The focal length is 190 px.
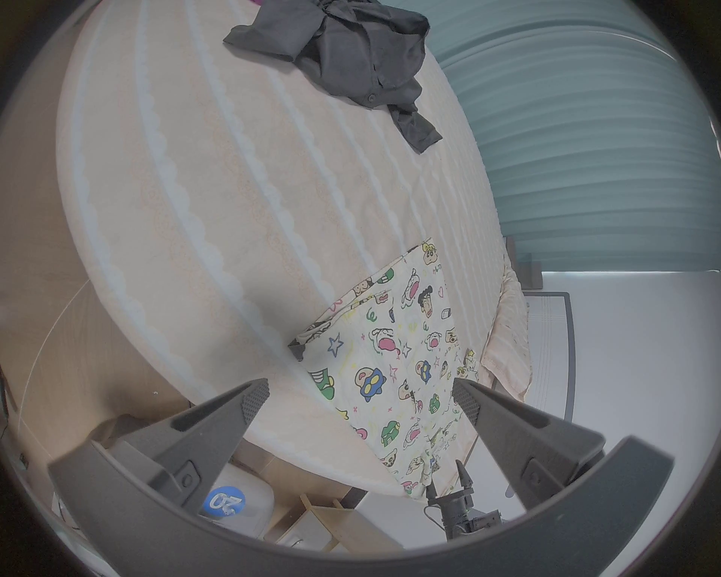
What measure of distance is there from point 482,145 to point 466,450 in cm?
179.3

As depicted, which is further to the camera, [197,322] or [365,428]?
[365,428]

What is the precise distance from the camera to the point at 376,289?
0.255 meters

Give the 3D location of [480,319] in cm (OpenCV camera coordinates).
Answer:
(43.0, 11.1, 62.0)

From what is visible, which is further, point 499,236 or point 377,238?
point 499,236

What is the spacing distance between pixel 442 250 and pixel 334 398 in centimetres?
35.7

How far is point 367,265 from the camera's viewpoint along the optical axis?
0.830 ft

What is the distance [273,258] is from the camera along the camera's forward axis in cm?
17.1

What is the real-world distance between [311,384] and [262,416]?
6.1 centimetres

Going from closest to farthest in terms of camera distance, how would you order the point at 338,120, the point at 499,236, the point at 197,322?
the point at 197,322
the point at 338,120
the point at 499,236

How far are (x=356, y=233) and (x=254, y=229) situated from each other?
0.404 ft

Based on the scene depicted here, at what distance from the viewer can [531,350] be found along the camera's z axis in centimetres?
86.7

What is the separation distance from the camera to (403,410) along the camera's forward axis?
0.292 meters

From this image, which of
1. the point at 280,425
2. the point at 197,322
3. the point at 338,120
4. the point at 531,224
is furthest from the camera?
the point at 531,224

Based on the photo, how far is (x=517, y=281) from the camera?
93.3cm

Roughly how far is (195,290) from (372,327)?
0.197m

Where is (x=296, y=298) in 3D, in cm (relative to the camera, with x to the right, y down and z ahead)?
(-6.2, 1.0, 18.7)

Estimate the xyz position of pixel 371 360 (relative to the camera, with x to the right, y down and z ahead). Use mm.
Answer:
(16, 95, 245)

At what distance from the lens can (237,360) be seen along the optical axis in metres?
0.146

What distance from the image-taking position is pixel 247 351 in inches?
6.01

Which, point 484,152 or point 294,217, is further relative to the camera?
point 484,152

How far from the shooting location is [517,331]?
0.806m

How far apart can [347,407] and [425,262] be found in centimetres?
26.5
